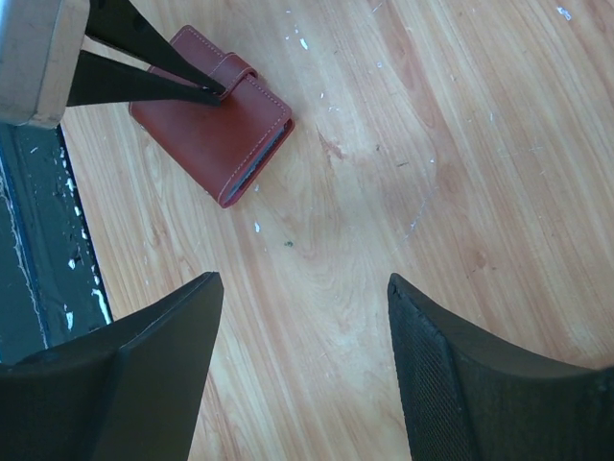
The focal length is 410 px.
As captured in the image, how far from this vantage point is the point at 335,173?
26.2 cm

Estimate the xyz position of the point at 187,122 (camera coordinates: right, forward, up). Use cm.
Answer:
(-7.7, 26.8, 7.0)

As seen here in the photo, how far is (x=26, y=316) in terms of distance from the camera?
342 mm

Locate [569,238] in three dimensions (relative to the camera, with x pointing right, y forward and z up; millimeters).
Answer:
(141, 218, -4)

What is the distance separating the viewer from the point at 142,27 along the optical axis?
7.50 inches

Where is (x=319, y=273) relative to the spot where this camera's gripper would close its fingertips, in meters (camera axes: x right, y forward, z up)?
(0.011, 0.114, -0.008)

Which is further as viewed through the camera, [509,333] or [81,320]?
[81,320]

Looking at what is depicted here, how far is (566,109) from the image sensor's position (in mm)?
220

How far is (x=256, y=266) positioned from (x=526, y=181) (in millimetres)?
172

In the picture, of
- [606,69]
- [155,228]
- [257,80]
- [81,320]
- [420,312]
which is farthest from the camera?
[81,320]

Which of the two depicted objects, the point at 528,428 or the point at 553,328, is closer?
the point at 528,428

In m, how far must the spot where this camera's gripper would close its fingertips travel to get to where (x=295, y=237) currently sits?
0.12

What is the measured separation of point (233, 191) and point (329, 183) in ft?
0.20

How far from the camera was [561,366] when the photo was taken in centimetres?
7.1

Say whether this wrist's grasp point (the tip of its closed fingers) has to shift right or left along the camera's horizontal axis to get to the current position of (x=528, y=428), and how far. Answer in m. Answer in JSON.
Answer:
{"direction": "right", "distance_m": 0.031}

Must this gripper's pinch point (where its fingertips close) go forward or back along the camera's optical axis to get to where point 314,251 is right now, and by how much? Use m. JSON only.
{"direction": "forward", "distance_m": 0.116}

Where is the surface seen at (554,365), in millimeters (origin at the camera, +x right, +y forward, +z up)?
(43, 71, -24)

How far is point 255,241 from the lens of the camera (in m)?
0.28

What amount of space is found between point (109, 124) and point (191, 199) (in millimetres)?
97

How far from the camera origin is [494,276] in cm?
23.0

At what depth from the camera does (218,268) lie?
0.945ft

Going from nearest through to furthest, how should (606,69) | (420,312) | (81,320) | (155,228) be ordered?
1. (420,312)
2. (606,69)
3. (155,228)
4. (81,320)

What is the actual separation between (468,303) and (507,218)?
53 millimetres

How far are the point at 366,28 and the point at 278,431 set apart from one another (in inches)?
10.43

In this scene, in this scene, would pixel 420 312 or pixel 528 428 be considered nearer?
pixel 528 428

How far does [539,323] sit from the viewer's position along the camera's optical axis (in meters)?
0.22

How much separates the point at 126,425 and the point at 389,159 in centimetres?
20.8
